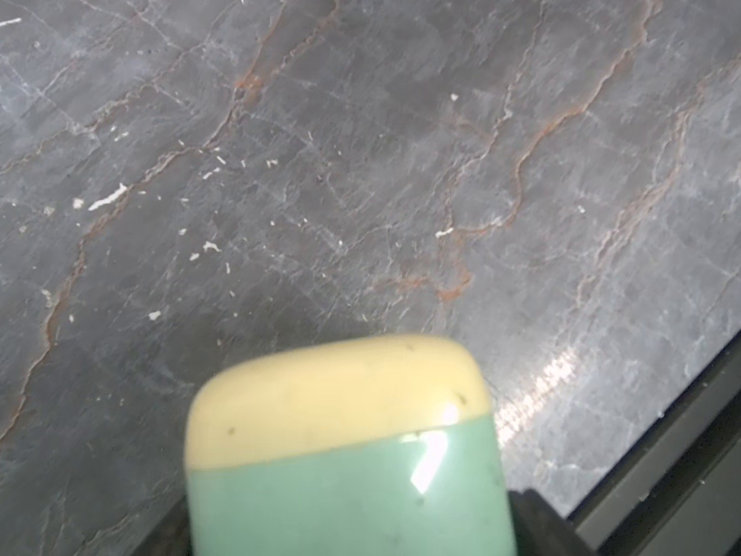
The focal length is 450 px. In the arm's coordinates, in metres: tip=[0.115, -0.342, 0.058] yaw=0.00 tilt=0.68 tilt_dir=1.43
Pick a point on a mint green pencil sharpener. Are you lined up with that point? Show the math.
Mint green pencil sharpener: at (356, 542)
Going straight down, the gripper lands at: (359, 507)
Offset right in the image ≈ -0.003 m
Offset up in the image ≈ 0.003 m
Image right, in the arm's axes = (cos(yaw), sin(yaw)) = (cos(0.00), sin(0.00)) = (1.000, 0.000)
Image up, in the arm's axes = (-sin(yaw), cos(yaw)) = (0.000, 1.000)
Move = offset right · image right + offset up · image up = -0.003 · (1.000, 0.000) + 0.003 · (0.000, 1.000) = (-0.003, 0.003) m
Goal = tip + move = (0.115, -0.342) + (-0.003, 0.003) = (0.112, -0.339) m
Distance to move = √((-0.003)² + 0.003²) = 0.004 m
Lined up (within 0.02 m)? 0.004 < 0.02, so yes
